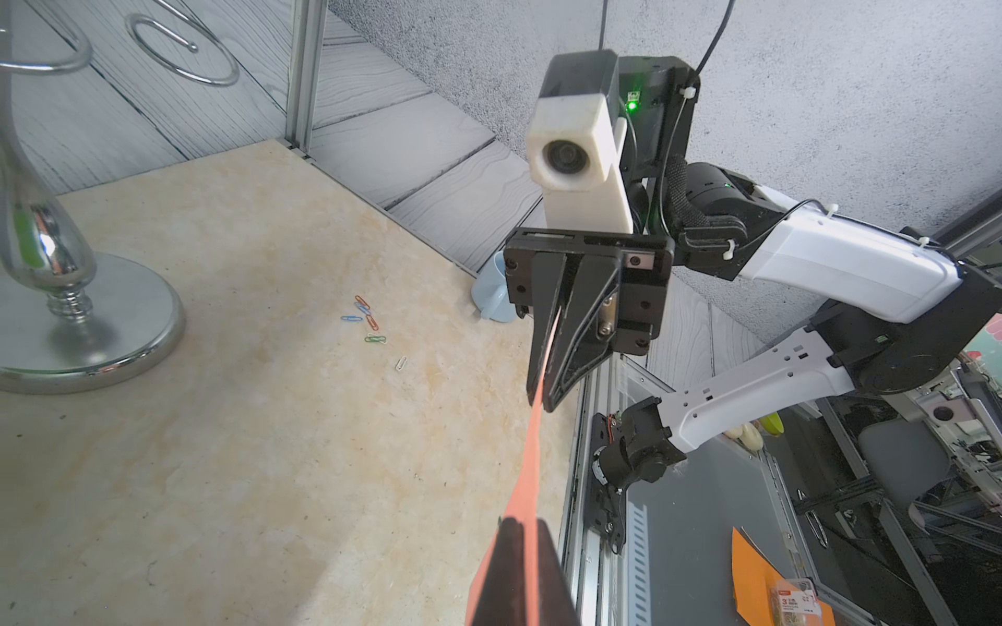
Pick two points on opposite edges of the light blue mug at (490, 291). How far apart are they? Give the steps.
True size ≈ 9.8 cm
Edges: (485, 264), (497, 320)
Apparent size = √((497 − 485)² + (320 − 264)²) = 57 px
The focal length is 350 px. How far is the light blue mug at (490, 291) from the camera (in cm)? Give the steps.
Distance = focal length × true size ÷ apparent size = 350 × 9.8 ÷ 57 = 60.2 cm
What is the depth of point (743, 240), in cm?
26.3
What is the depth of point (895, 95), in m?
0.480
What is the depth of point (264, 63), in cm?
56.5
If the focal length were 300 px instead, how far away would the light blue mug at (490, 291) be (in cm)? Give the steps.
Distance = focal length × true size ÷ apparent size = 300 × 9.8 ÷ 57 = 51.6 cm
